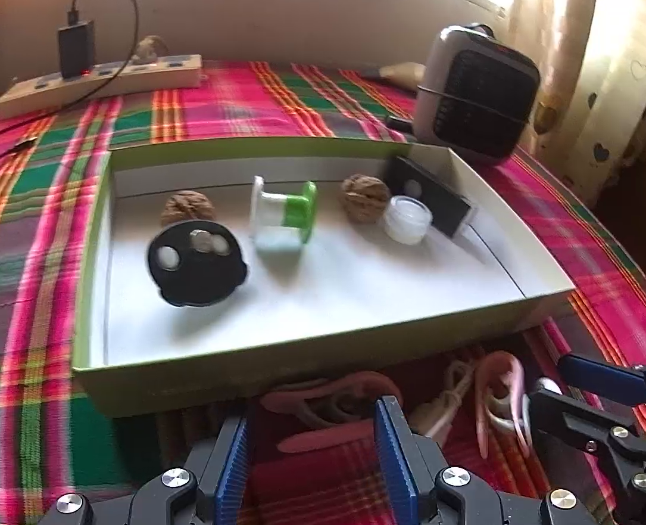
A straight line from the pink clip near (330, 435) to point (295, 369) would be 0.027 m long.
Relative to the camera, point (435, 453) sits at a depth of 0.083 m.
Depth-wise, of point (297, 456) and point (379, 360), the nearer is point (297, 456).
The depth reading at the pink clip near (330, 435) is 0.120 m.
